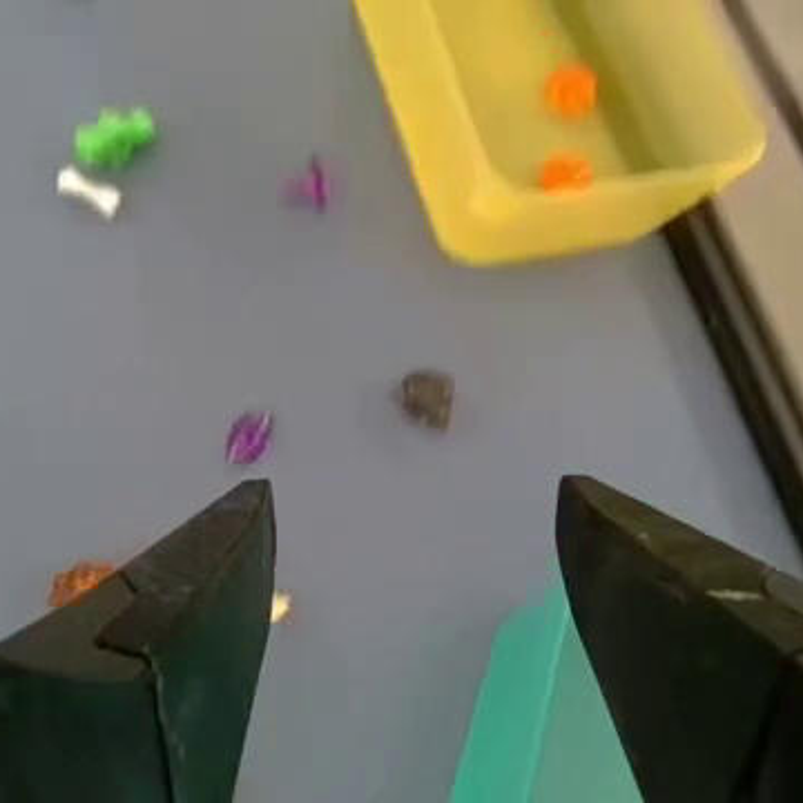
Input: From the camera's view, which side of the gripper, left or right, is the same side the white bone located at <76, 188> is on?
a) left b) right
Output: a
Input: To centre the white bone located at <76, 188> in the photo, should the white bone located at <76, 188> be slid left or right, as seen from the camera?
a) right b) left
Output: a
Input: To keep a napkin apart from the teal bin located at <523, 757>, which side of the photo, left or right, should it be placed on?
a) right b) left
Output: b
